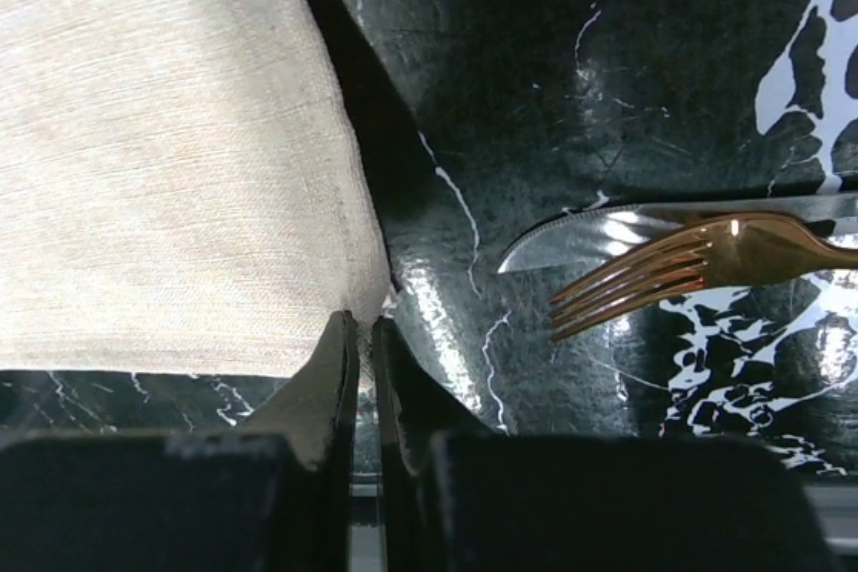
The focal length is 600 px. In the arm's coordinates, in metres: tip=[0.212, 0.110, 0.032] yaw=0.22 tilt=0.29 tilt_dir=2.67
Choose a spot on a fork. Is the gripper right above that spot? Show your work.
Fork: pixel (748, 249)
Where the gripper would land: (378, 291)
Offset right in the image: about 0.085 m
Offset up in the image: about 0.023 m
Image right, in the arm's axes = (cos(yaw), sin(yaw)) = (cos(0.22), sin(0.22)) = (0.976, 0.218)
Image up, in the arm's axes = (-sin(yaw), cos(yaw)) = (-0.218, 0.976)
Move = offset right * image right + offset up * image up = 0.085 * (0.976, 0.218) + 0.023 * (-0.218, 0.976) = (0.078, 0.041) m
Target = tip + move = (0.212, 0.110) + (0.078, 0.041) = (0.290, 0.151) m
Distance to move = sqrt(0.078^2 + 0.041^2) = 0.088 m
Lined up (within 0.02 m)? 0.088 >= 0.02, so no
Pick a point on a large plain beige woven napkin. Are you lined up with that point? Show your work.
Large plain beige woven napkin: pixel (119, 180)
Where the gripper would land: (378, 291)
Offset right in the image: about -0.070 m
Offset up in the image: about 0.024 m
Image right, in the arm's axes = (cos(yaw), sin(yaw)) = (cos(0.22), sin(0.22)) = (0.976, 0.218)
Image up, in the arm's axes = (-sin(yaw), cos(yaw)) = (-0.218, 0.976)
Move = offset right * image right + offset up * image up = -0.070 * (0.976, 0.218) + 0.024 * (-0.218, 0.976) = (-0.074, 0.008) m
Target = tip + move = (0.212, 0.110) + (-0.074, 0.008) = (0.138, 0.118) m
Distance to move = sqrt((-0.074)^2 + 0.008^2) = 0.074 m
Lined up (within 0.02 m)? 0.074 >= 0.02, so no
